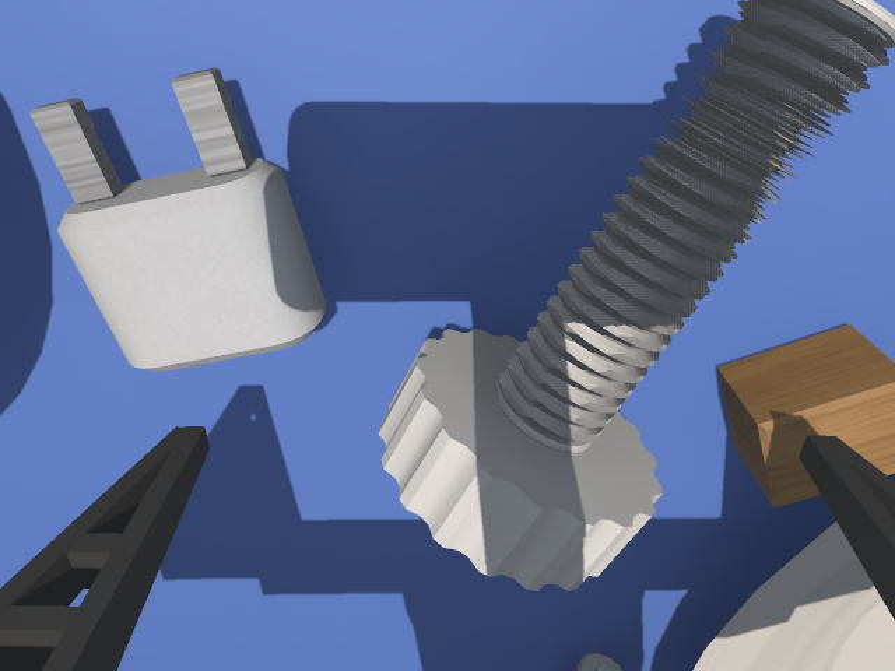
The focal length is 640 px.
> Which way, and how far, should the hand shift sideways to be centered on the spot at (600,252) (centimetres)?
1.3 to the right
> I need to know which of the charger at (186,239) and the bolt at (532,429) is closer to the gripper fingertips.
bolt
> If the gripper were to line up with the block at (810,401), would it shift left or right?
right
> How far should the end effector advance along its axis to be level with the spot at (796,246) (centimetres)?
3.3
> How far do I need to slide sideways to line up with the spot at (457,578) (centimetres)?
0.7 to the left
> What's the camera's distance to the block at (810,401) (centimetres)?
11.9
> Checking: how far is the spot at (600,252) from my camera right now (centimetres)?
9.4
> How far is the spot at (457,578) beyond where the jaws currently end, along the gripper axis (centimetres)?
2.8
